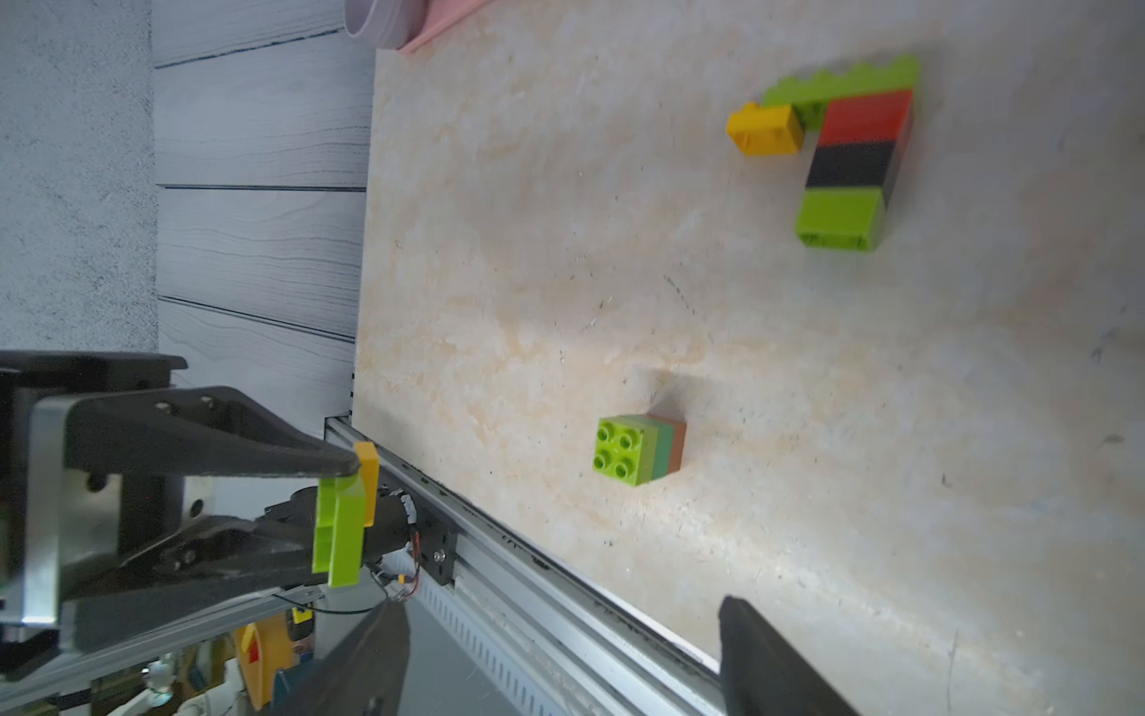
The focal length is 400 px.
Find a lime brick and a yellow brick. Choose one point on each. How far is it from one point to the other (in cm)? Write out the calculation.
Lime brick: at (626, 438), depth: about 23.5 cm
Yellow brick: at (765, 130), depth: about 21.1 cm
Difference in the image plane: about 17.0 cm
Depth difference = 23.5 - 21.1 = 2.4 cm
Distance = sqrt(difference in the image plane^2 + depth difference^2) = sqrt(17.0^2 + 2.4^2) = 17.2 cm
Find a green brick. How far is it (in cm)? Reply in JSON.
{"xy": [841, 215], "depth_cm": 18.6}
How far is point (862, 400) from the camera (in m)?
0.21
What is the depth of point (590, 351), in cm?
32.3
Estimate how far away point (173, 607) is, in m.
0.14
